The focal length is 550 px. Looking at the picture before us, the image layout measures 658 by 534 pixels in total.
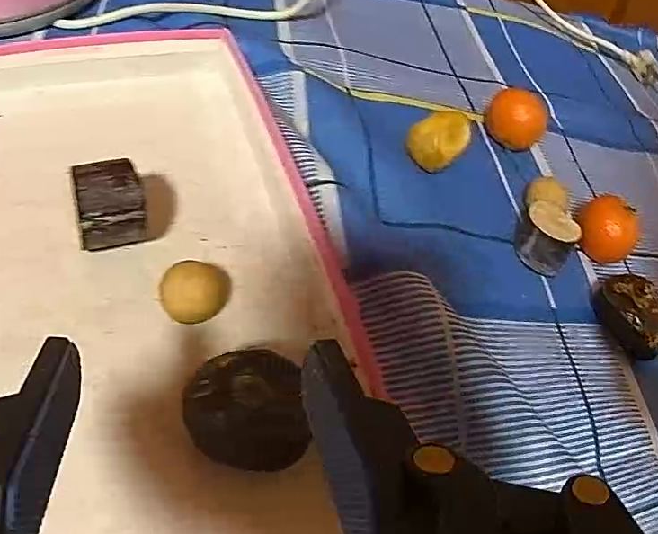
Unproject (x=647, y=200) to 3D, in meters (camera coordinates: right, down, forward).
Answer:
(0.241, -0.040, 0.362)

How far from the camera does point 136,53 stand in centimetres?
27.6

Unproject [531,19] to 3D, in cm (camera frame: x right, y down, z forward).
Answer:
(21.3, -23.0, 48.2)

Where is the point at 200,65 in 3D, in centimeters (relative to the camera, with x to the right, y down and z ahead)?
(-7.0, -11.4, 29.2)

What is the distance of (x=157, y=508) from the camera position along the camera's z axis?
16.5 centimetres

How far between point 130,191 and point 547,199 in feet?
0.741

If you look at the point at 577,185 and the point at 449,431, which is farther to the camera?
the point at 577,185

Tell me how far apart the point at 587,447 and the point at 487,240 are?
0.120 metres

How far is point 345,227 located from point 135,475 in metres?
0.133

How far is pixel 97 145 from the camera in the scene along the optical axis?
25.2 centimetres

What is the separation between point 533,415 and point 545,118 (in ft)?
0.655

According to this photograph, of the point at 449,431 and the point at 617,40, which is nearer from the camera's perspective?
the point at 449,431

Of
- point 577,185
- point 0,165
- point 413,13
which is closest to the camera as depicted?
point 0,165

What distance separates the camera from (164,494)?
0.168 meters

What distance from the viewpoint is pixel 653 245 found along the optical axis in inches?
13.06

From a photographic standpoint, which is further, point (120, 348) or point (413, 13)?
point (413, 13)

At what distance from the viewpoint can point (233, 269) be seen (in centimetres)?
22.9

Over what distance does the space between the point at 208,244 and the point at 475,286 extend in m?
0.129

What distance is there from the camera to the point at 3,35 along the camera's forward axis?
0.291m

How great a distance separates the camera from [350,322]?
0.654 ft

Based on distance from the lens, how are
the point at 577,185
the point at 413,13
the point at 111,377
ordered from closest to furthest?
the point at 111,377 < the point at 577,185 < the point at 413,13

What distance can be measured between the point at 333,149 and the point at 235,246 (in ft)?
0.288

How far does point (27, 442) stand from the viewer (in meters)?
0.076
